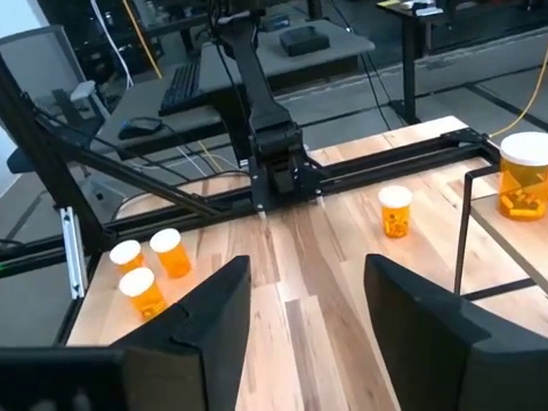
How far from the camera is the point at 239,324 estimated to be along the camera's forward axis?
0.270 feet

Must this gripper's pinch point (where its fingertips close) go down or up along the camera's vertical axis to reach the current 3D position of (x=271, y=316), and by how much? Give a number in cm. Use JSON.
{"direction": "down", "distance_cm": 12.5}

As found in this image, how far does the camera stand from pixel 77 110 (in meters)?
2.36

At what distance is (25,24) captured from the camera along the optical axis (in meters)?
2.69

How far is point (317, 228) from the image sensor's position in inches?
23.72

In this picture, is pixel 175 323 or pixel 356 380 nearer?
pixel 175 323

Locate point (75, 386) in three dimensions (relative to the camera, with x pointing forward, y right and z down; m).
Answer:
(0.036, -0.019, 0.017)

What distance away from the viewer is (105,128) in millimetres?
1050

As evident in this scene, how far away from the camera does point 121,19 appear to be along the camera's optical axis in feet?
9.37

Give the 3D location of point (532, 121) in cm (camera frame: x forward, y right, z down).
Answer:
(223.9, 158.9, -51.6)

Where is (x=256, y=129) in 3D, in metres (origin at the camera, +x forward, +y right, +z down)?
(0.603, -0.028, -0.123)

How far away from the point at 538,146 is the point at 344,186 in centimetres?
38.6

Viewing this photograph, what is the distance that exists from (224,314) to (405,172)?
2.142ft

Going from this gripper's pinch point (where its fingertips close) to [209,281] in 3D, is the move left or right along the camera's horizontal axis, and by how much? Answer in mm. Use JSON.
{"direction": "left", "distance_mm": 27}

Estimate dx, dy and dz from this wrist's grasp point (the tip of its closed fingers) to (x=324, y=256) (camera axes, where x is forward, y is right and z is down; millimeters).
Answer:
(439, 63, 56)

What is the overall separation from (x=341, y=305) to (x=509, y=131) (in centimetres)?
225.8

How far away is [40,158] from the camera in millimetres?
569

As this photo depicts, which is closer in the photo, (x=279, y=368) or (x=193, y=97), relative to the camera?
(x=279, y=368)

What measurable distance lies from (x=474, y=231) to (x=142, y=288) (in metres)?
0.46

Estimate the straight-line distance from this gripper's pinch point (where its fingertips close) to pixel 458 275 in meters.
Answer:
0.36

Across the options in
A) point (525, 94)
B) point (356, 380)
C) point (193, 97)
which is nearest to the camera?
point (356, 380)

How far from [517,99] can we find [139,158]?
2.59 metres

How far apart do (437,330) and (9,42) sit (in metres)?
2.81

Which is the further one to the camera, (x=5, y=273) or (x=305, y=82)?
(x=305, y=82)

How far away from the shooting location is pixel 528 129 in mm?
2180

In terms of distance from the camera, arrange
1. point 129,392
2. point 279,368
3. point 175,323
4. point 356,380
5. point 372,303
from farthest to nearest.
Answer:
point 279,368, point 356,380, point 372,303, point 175,323, point 129,392

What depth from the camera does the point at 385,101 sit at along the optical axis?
298.0 cm
